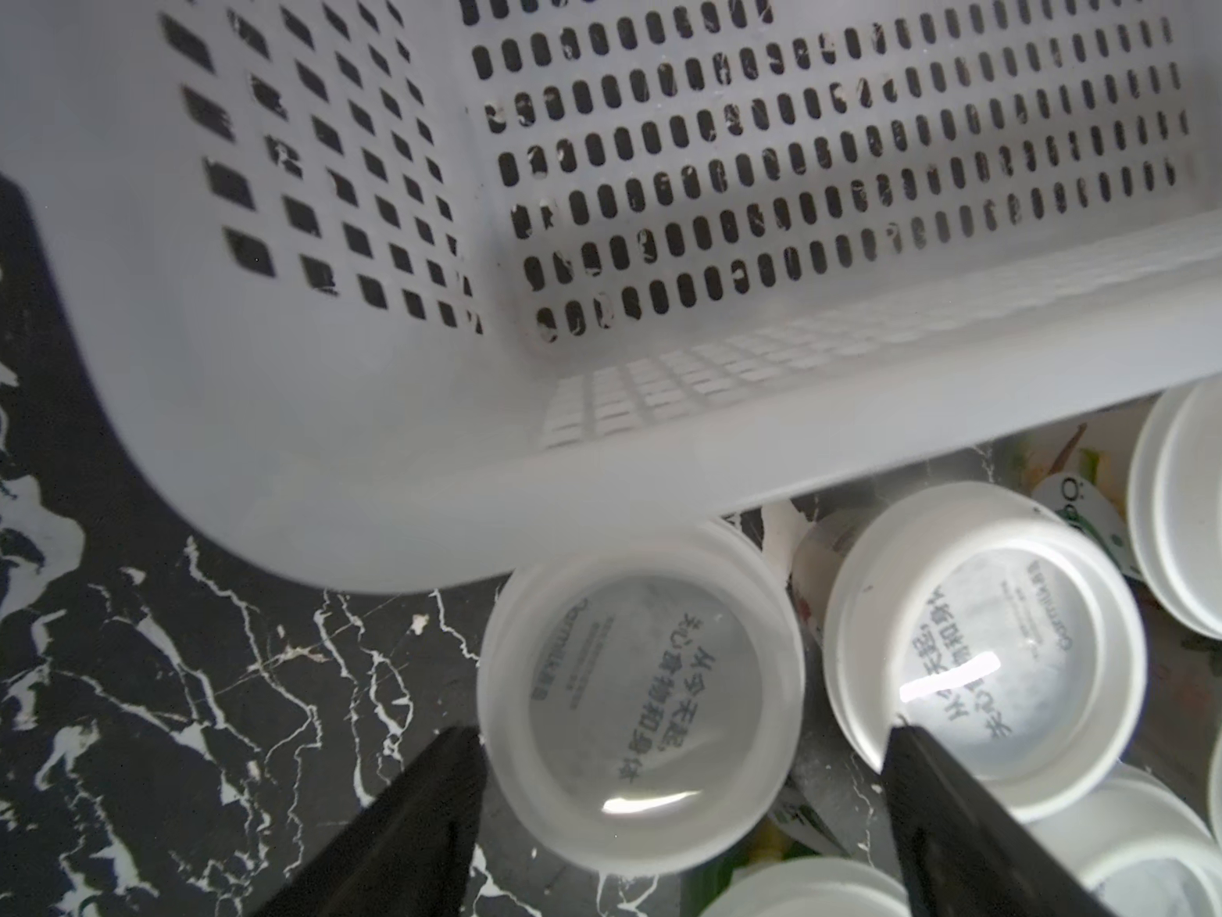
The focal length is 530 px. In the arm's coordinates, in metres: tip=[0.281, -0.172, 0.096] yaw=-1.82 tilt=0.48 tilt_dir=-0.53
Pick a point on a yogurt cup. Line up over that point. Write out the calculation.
Yogurt cup: at (639, 678)
Where the gripper would land: (676, 705)
Gap right in the picture ≈ -0.008 m
Gap up in the picture ≈ 0.005 m
Picture right, in the arm's axes = (cos(yaw), sin(yaw)) = (cos(-1.82), sin(-1.82)) = (-0.247, -0.969)
Picture up, in the arm's axes = (-sin(yaw), cos(yaw)) = (0.969, -0.247)
Move = gap right × picture right + gap up × picture up = -0.008 × (-0.247, -0.969) + 0.005 × (0.969, -0.247) = (0.007, 0.007) m
New position = tip + move = (0.281, -0.172) + (0.007, 0.007) = (0.288, -0.165) m
Length of the move = √(0.007² + 0.007²) = 0.010 m
Lined up already (within 0.02 m)? 0.010 < 0.02, so yes
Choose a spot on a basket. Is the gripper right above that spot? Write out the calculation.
Basket: at (509, 281)
Where the gripper would land: (676, 705)
Gap right in the picture ≈ -0.045 m
Gap up in the picture ≈ 0.102 m
Picture right, in the arm's axes = (cos(yaw), sin(yaw)) = (cos(-1.82), sin(-1.82)) = (-0.247, -0.969)
Picture up, in the arm's axes = (-sin(yaw), cos(yaw)) = (0.969, -0.247)
Move = gap right × picture right + gap up × picture up = -0.045 × (-0.247, -0.969) + 0.102 × (0.969, -0.247) = (0.110, 0.018) m
New position = tip + move = (0.281, -0.172) + (0.110, 0.018) = (0.391, -0.154) m
Length of the move = √(0.110² + 0.018²) = 0.111 m
Lined up (within 0.02 m)? 0.111 ≥ 0.02, so no
